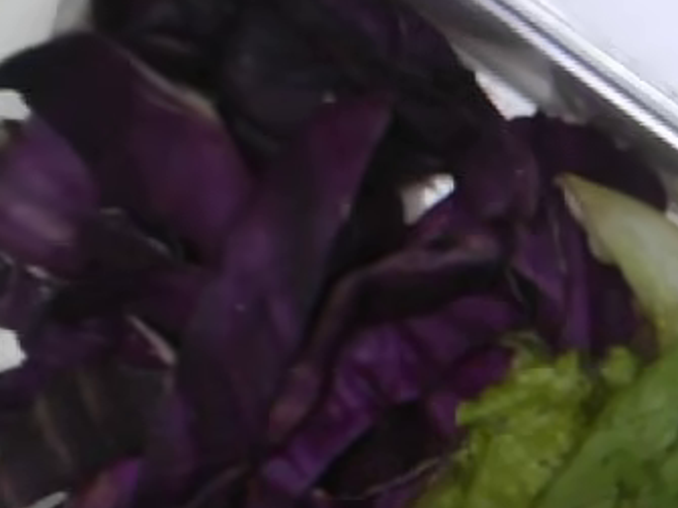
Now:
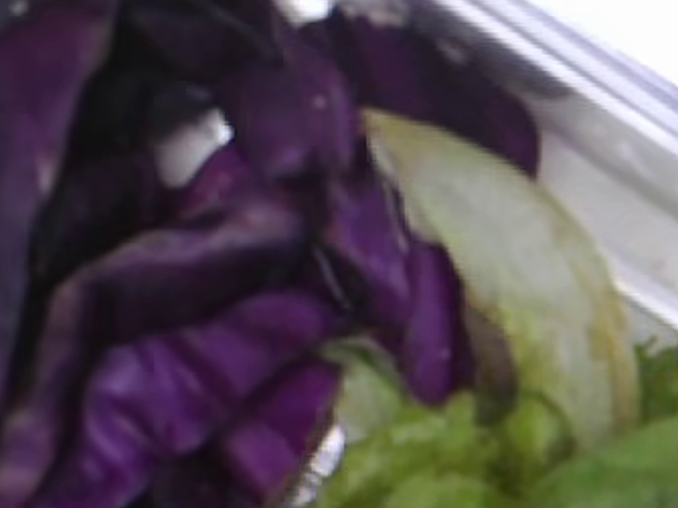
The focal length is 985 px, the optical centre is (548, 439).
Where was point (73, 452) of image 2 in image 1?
[326, 398]
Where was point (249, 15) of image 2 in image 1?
[478, 111]
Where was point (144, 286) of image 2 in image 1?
[394, 285]
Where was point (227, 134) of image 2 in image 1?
[449, 191]
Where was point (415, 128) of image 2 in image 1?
[584, 191]
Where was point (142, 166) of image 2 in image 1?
[393, 209]
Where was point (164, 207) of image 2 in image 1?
[403, 237]
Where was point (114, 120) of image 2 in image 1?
[382, 175]
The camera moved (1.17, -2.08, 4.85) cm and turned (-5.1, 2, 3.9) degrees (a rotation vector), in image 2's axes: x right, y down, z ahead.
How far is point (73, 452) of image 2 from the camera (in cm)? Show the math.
In image 1: (326, 398)
Lens distortion: small
With the camera's turn undone = (326, 398) rotated by (5.1, -2, -3.9) degrees = (283, 326)
Shift in x = 283 - 73 = 210 px
Pixels from centre = 283 - 548 = -265 px
Depth = (focal length · move right - pixels from centre · move ahead) / shift = (985 · 1.17 - (-265) · 4.85) / 210 = (1152.45 - (-1285.25)) / 210 = 2437.7 / 210 = 11.6 cm
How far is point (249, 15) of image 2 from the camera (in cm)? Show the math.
In image 1: (478, 111)
Lens distortion: small
With the camera's turn undone = (478, 111) rotated by (5.1, -2, -3.9) degrees = (414, 16)
Shift in x = 414 - 249 = 165 px
Pixels from centre = 414 - 548 = -134 px
Depth = (focal length · move right - pixels from centre · move ahead) / shift = (985 · 1.17 - (-134) · 4.85) / 165 = (1152.45 - (-649.9)) / 165 = 1802.35 / 165 = 10.9 cm
